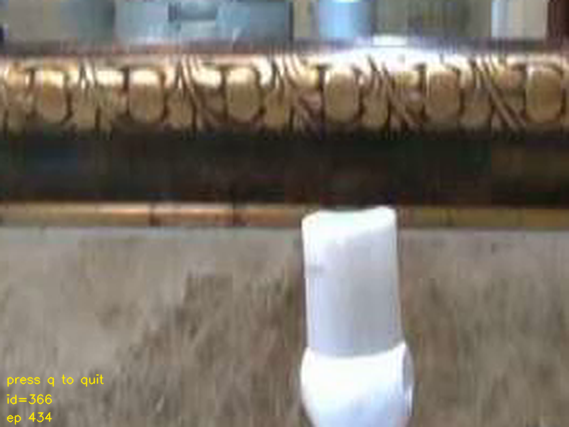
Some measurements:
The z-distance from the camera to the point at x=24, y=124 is 29.4 centimeters.
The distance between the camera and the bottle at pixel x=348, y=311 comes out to 20.0 centimeters.
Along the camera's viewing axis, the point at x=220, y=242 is 29.7 centimeters out.
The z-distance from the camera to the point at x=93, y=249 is 30.4 centimeters.
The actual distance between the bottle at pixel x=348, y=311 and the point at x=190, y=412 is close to 12.8 centimeters.
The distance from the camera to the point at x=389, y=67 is 27.1 centimeters.
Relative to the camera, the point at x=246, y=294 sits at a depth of 29.7 centimeters.
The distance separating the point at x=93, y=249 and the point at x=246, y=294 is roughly 6.7 centimeters.
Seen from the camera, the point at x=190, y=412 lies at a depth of 30.5 centimeters.
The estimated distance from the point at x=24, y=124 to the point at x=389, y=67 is 14.8 centimeters.
